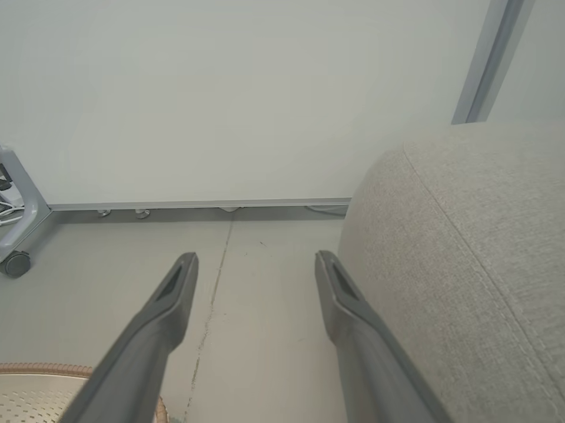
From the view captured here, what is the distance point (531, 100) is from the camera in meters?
0.56

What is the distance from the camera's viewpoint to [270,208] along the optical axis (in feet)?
2.50

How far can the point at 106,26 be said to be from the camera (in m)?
0.44

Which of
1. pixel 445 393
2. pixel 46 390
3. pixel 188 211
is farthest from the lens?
pixel 188 211

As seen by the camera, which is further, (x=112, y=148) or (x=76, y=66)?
(x=112, y=148)

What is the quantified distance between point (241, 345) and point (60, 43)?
59.2cm

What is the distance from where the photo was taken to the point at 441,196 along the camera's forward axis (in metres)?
0.23

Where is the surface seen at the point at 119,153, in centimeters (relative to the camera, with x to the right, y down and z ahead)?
(-34.7, -12.4, 58.2)

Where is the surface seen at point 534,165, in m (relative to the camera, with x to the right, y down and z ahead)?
(0.181, -0.033, 0.225)

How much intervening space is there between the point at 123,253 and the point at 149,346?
654 mm

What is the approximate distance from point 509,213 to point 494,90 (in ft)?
1.57

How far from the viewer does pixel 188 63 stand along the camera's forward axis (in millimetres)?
487

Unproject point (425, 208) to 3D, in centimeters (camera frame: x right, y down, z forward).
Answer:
(10.8, -0.2, 23.5)

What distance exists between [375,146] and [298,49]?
245mm

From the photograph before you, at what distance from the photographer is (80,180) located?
24.31 inches

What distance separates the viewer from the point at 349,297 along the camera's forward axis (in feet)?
0.29

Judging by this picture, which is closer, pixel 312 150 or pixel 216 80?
pixel 216 80

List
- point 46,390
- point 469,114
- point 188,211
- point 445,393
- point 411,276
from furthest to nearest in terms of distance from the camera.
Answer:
point 188,211
point 469,114
point 46,390
point 411,276
point 445,393

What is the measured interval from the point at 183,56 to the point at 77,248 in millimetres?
502

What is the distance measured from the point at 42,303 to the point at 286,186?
21.86 inches

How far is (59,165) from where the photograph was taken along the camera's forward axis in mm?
590

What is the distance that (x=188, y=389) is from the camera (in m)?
0.41

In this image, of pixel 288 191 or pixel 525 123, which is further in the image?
pixel 288 191
